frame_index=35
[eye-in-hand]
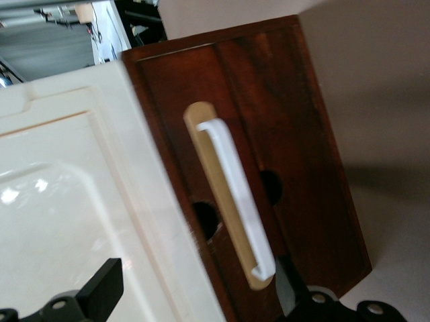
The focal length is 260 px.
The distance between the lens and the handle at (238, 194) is 23.7 cm.
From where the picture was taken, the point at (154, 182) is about 24.0 cm away.
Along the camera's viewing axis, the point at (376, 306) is 9.7 cm out.
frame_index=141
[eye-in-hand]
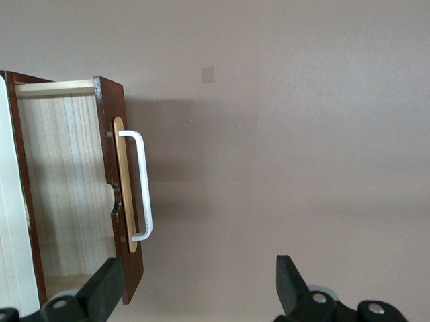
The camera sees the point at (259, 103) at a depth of 51.0 cm.
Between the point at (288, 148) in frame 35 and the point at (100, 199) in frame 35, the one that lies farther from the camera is the point at (288, 148) in frame 35.
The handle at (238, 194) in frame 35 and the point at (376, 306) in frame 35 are 14.8 cm apart.
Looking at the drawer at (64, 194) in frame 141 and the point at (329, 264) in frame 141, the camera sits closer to the drawer at (64, 194) in frame 141.
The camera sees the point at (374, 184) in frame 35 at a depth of 29.5 cm.
